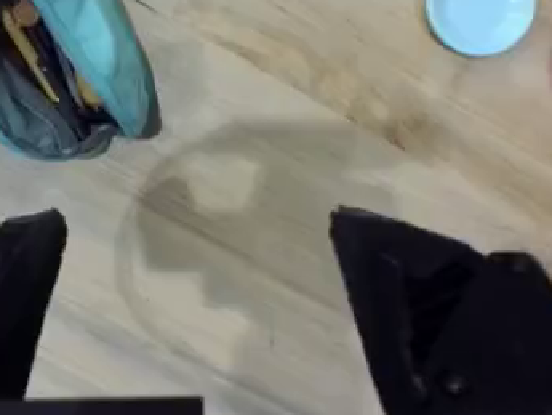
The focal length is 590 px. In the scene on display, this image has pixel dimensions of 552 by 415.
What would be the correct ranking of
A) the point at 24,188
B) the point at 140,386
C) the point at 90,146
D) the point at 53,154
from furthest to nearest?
1. the point at 140,386
2. the point at 24,188
3. the point at 90,146
4. the point at 53,154

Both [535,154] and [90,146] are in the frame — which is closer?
[90,146]

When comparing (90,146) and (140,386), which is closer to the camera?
(90,146)

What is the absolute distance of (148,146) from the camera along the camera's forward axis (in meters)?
0.442

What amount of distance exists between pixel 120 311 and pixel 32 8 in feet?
0.779

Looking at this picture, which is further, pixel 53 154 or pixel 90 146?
pixel 90 146

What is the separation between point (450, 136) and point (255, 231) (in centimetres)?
16.6

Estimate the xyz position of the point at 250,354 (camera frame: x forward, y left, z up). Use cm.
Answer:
(47.1, 2.1, -11.7)

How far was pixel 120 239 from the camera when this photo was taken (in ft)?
1.468

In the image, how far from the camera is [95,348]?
0.455m

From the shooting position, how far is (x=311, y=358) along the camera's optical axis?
18.81 inches

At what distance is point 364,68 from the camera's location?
0.456m

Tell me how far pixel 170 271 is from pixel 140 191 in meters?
0.067

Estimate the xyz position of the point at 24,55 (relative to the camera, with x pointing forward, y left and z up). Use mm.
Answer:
(394, 178, 108)

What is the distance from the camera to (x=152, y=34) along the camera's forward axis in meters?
0.433

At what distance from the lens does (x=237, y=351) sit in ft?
1.541

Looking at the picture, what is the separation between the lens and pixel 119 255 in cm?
44.9

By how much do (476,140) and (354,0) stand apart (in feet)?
0.466

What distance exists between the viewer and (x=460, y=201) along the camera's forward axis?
47.8 centimetres

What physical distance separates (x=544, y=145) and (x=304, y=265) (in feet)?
0.675

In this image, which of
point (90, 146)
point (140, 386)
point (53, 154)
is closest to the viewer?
point (53, 154)

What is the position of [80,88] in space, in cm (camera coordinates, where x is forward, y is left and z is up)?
(40.6, 14.1, 8.6)

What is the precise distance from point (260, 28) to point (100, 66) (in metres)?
0.142
